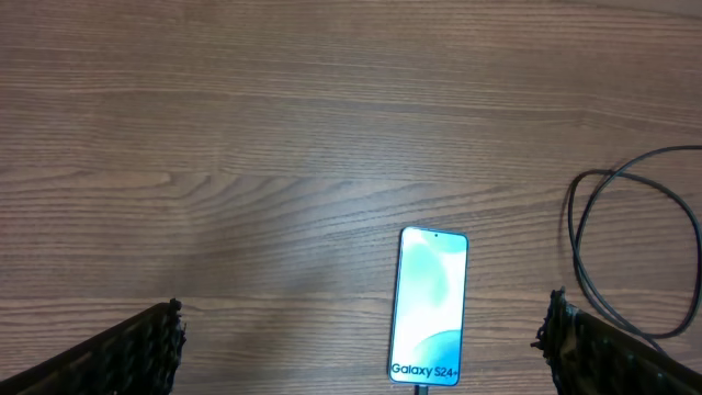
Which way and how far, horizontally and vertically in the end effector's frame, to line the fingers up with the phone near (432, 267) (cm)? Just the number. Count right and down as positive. [+8.6, +16.1]
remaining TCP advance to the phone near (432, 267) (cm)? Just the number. 23.9
